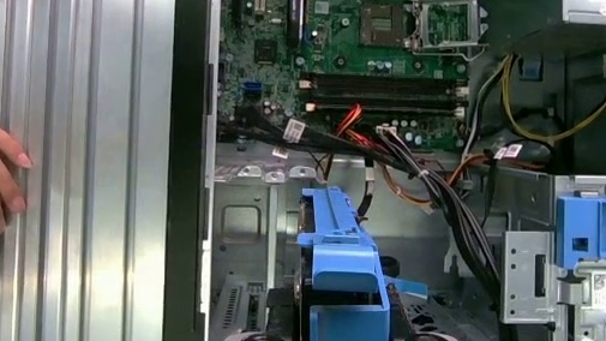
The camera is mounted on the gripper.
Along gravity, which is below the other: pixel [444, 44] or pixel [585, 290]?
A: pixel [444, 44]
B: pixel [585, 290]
A

